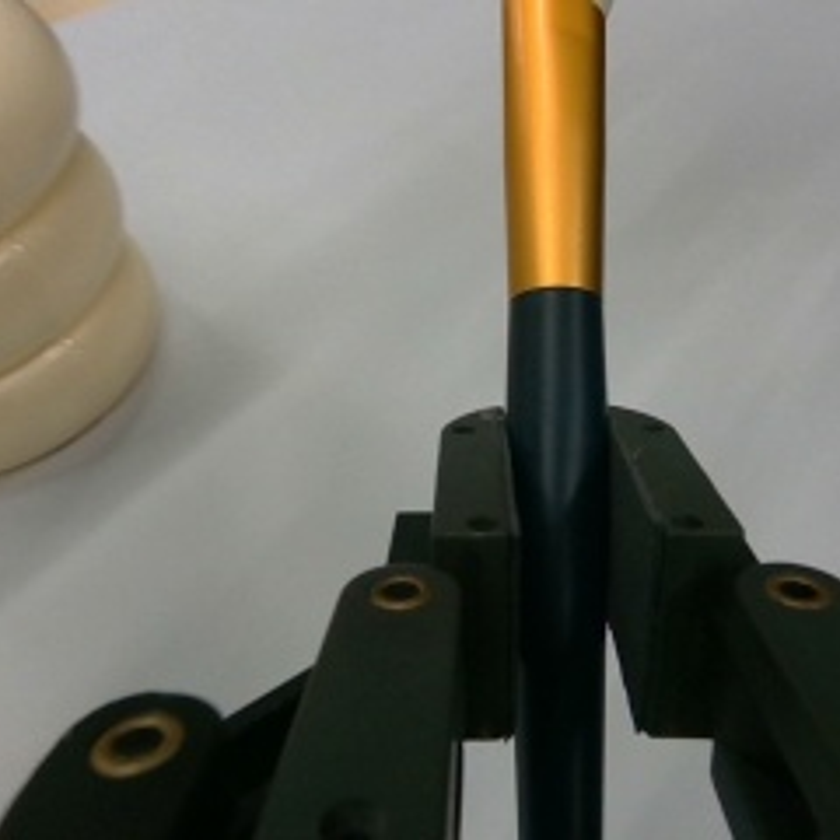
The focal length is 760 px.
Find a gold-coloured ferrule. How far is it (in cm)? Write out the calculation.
Pixel: (554, 148)
Endpoints: (505, 147), (603, 147)
Apparent size = 603 − 505 = 98 px
True size ≈ 1.3 cm
Depth = focal length × true size ÷ apparent size = 760 × 1.3 ÷ 98 = 10.1 cm
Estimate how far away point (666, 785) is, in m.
0.164
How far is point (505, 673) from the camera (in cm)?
7.8
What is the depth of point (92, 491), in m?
0.204
